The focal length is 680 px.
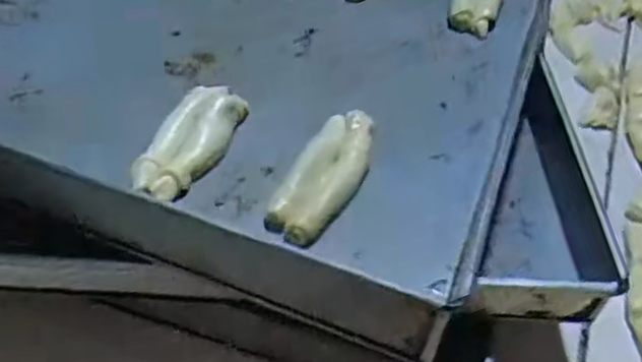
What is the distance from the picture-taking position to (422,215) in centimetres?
41.1

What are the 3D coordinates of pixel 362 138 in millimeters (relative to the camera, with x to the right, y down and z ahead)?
(26, -27, 436)

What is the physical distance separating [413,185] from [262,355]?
0.481 ft

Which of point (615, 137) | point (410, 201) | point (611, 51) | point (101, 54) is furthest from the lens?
point (611, 51)

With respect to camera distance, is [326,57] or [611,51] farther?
[611,51]

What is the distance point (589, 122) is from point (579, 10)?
0.672 feet

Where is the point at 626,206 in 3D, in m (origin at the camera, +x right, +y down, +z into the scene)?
(0.263, 0.022, 0.586)

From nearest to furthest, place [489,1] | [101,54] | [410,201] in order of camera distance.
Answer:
[410,201], [101,54], [489,1]

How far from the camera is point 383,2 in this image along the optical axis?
1.893 ft

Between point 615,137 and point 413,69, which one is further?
point 615,137

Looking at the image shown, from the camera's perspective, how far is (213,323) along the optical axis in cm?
44.0

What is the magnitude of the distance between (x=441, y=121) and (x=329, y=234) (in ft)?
0.416

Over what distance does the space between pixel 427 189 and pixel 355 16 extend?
19.8cm

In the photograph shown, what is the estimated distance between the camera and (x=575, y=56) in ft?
2.439

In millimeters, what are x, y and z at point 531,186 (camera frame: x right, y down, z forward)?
(152, 4, 492)

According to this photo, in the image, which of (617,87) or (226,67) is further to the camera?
(617,87)

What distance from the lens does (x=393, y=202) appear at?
424 millimetres

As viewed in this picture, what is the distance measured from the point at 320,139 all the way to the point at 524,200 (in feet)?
0.517

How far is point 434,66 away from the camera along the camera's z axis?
1.714ft

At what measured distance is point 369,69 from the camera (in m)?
0.515

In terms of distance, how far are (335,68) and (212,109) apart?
0.116 meters

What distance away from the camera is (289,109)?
0.487 metres

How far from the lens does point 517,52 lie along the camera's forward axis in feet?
1.793
